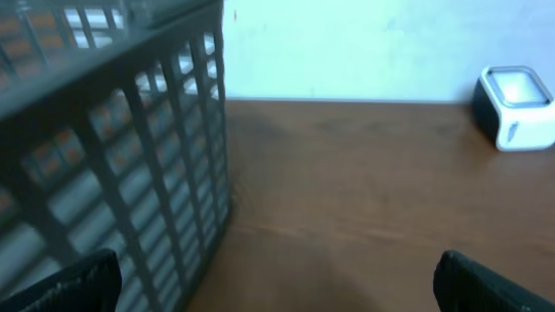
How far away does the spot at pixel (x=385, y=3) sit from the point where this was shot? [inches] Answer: Its depth is about 21.6in.
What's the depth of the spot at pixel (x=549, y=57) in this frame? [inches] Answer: About 22.1in from the camera.
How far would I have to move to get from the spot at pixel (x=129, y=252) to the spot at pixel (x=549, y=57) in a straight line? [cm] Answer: approx 69.7cm
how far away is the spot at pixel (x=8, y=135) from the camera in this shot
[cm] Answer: 11.9cm, roughly.
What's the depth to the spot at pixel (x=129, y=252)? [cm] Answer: That's 20.5cm.
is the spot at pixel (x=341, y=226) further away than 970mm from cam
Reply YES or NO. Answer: NO
